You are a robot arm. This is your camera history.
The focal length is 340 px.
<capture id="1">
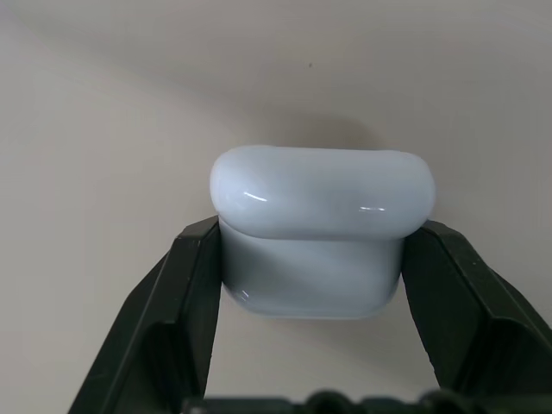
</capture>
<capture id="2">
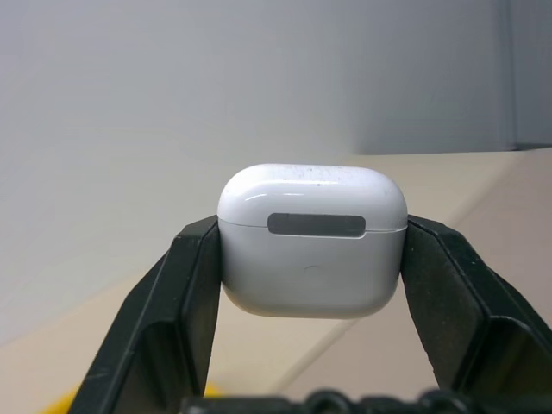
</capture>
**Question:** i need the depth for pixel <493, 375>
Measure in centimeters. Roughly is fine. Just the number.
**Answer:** 6

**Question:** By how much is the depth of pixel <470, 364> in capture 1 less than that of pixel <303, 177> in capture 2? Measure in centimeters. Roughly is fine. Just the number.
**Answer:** 2

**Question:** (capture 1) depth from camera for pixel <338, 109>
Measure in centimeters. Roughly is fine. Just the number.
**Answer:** 10

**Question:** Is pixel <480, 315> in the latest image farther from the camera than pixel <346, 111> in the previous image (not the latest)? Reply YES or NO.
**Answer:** NO.

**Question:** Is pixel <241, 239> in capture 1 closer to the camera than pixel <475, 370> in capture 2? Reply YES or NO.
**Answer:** NO.

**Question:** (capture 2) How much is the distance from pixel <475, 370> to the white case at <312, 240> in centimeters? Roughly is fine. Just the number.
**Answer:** 4

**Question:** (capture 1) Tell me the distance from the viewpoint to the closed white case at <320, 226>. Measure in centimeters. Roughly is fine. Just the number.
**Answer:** 7

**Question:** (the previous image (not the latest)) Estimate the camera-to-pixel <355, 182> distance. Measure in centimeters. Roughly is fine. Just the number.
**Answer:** 7

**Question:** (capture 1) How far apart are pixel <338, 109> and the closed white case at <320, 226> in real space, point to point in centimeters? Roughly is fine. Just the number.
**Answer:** 4

